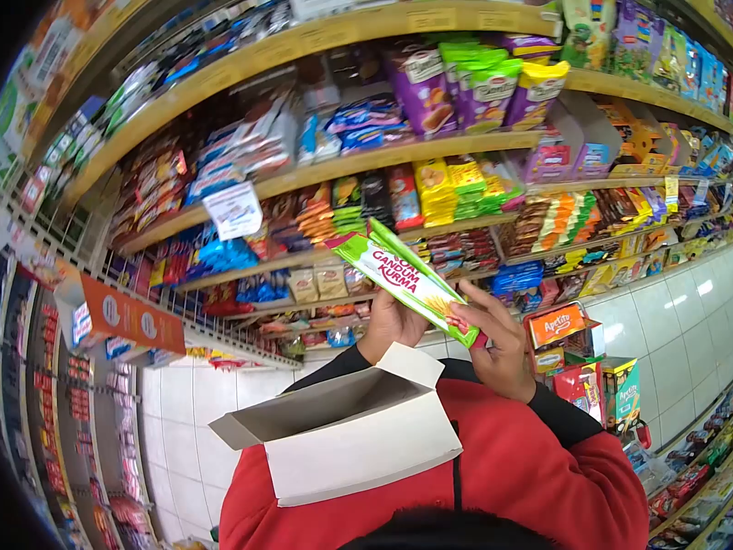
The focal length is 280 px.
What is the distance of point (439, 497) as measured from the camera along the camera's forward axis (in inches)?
6.53

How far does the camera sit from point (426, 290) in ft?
0.964

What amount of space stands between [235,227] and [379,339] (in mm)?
306

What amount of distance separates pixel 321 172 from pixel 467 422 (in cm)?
38.5

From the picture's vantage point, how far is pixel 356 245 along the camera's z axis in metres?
0.326

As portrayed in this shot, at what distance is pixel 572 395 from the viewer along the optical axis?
506mm

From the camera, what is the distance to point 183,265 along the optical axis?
64.0 centimetres

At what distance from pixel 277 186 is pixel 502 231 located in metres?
0.551

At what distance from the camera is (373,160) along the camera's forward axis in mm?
392

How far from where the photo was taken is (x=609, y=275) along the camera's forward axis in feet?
3.132

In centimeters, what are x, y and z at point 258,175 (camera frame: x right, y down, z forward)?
(-16.9, -15.1, 39.3)

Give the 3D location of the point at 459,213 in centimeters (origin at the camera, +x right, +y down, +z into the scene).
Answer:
(17.5, -11.7, 50.4)

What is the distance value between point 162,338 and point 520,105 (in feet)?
2.676

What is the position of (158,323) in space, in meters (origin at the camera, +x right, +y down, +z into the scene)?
(-0.497, 0.115, 0.525)

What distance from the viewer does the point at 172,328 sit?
56.6 cm

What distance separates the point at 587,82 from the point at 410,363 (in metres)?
0.447

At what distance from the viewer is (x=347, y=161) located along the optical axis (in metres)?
0.394
